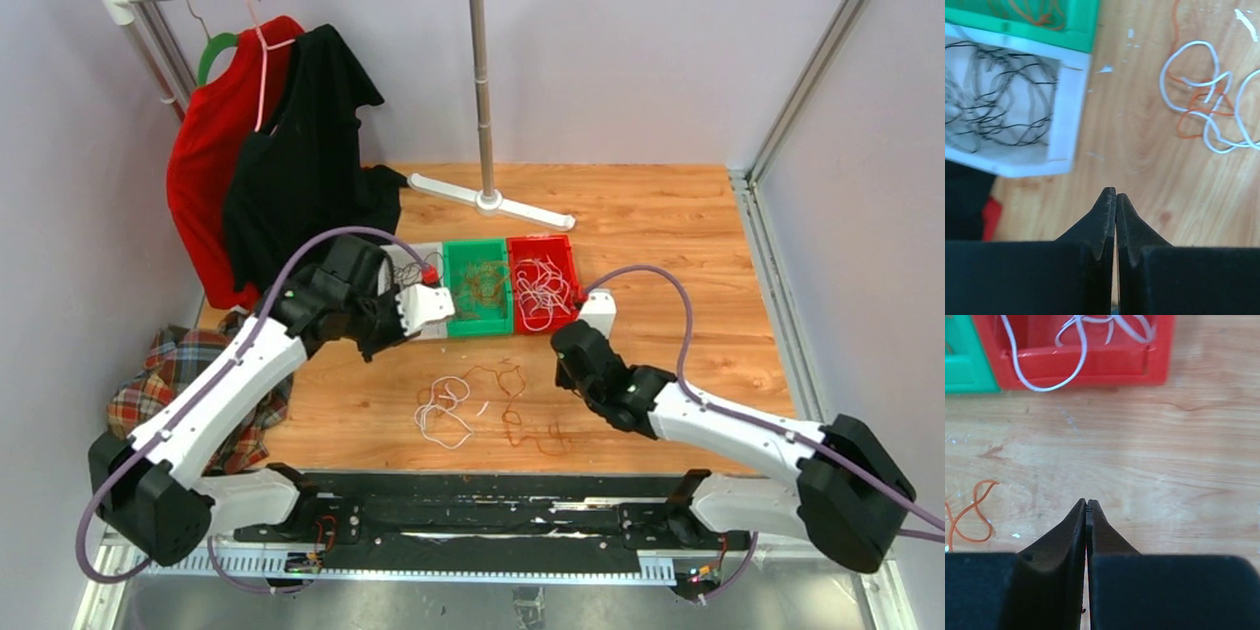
Projected onto the approach axis, the distance from the fingertips to the white bin located at (1066, 112) comes to 0.128 m.
Relative to the end effector, the white bin located at (1066, 112) falls on the left.
